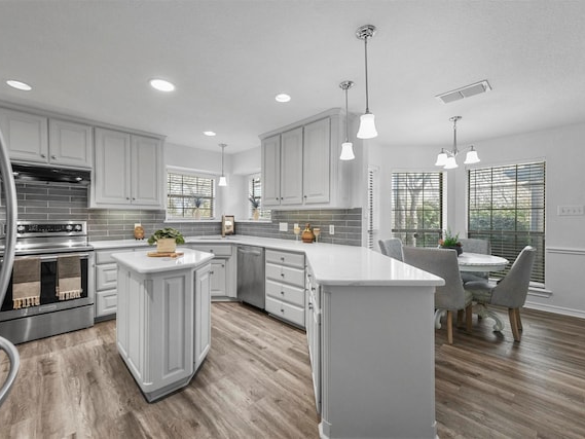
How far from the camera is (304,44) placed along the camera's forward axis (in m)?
1.91

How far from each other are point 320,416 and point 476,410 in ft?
3.28

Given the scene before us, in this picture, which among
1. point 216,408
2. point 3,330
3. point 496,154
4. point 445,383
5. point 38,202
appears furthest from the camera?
point 496,154

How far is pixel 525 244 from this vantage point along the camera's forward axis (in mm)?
4127

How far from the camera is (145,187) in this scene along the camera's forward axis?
3817 millimetres

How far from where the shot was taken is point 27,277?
264cm

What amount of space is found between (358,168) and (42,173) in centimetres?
345

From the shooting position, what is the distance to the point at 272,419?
170 cm

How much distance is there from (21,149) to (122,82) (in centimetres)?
152

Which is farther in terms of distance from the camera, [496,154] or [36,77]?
[496,154]

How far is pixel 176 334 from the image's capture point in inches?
75.4

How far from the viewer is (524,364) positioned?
7.93ft

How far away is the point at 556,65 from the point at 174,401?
12.1 feet

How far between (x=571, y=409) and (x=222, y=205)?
472cm

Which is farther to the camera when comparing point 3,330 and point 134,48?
point 3,330

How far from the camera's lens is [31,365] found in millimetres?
2238

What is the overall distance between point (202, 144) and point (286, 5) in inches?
128

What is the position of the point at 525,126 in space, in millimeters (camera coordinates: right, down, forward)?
(2988, -1188, 3734)

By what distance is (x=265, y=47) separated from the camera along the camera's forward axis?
194 centimetres

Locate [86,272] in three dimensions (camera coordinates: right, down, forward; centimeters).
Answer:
(-226, 59, 301)

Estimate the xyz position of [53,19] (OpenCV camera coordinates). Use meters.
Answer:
(-1.43, -1.20, 1.63)

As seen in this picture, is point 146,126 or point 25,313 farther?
point 146,126

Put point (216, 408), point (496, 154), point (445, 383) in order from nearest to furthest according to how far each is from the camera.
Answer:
point (216, 408) → point (445, 383) → point (496, 154)
